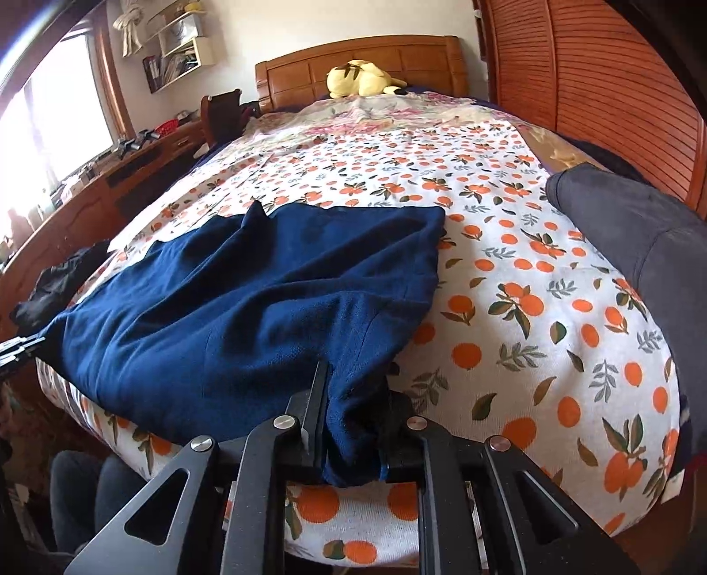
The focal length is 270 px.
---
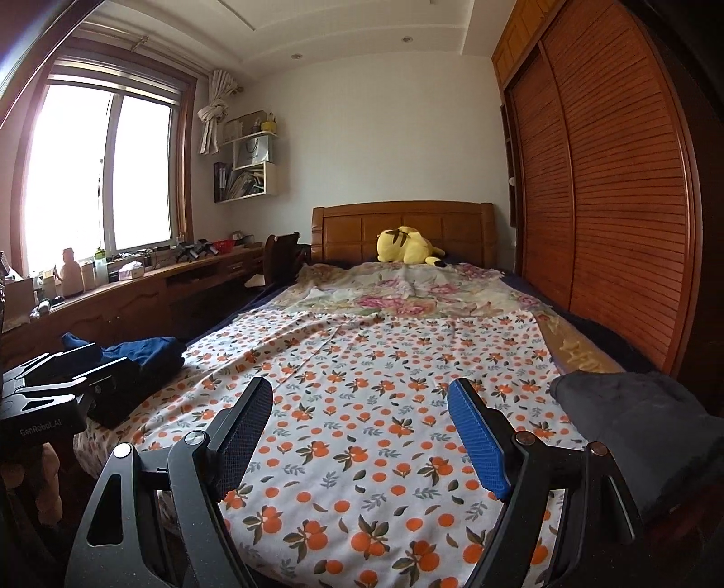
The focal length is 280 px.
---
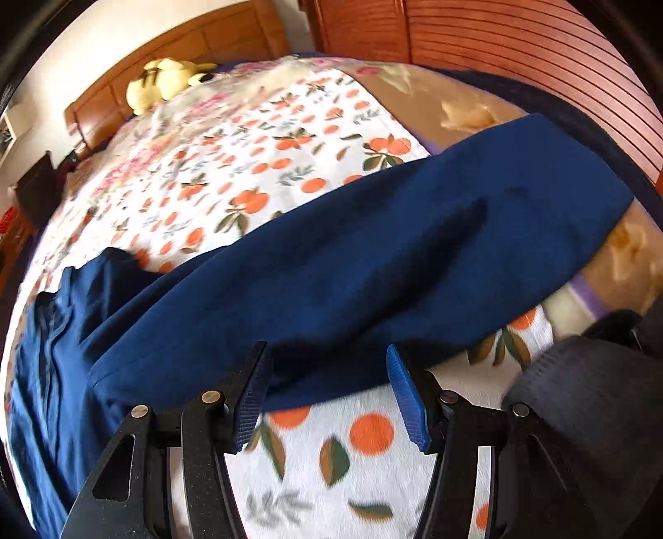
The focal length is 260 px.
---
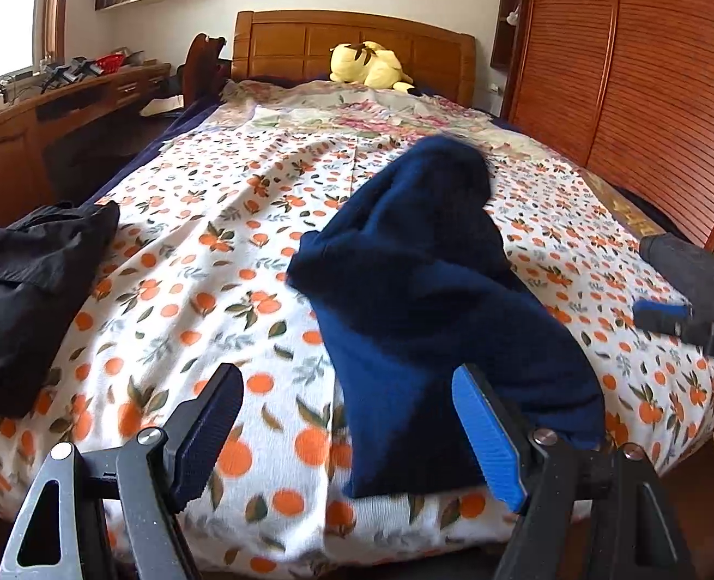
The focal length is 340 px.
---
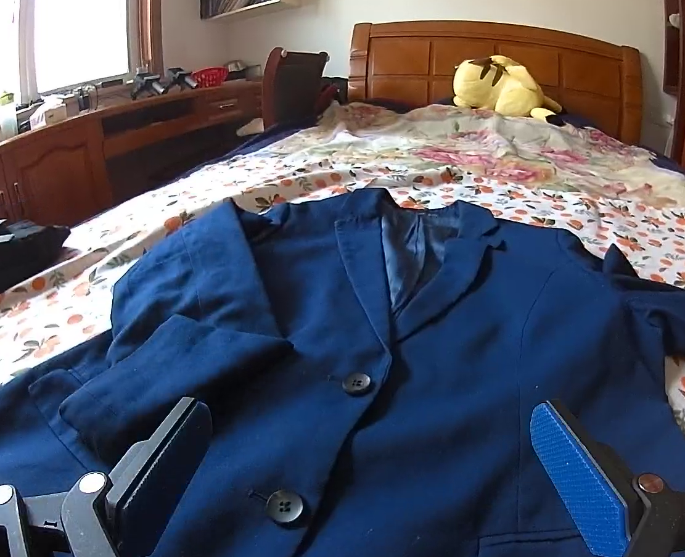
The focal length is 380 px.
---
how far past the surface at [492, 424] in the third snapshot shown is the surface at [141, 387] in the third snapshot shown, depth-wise roughly 5.7 centimeters
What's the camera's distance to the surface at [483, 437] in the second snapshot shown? roughly 8.3 centimeters
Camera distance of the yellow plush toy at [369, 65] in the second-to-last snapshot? roughly 144.7 centimeters
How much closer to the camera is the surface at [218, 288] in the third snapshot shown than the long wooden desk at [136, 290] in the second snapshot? 89.7 centimeters
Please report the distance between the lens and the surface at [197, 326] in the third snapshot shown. roughly 12.3 centimeters
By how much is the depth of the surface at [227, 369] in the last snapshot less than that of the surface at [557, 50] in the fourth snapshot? 82.5 centimeters
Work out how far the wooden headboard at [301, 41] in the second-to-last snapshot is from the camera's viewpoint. roughly 148.1 centimeters
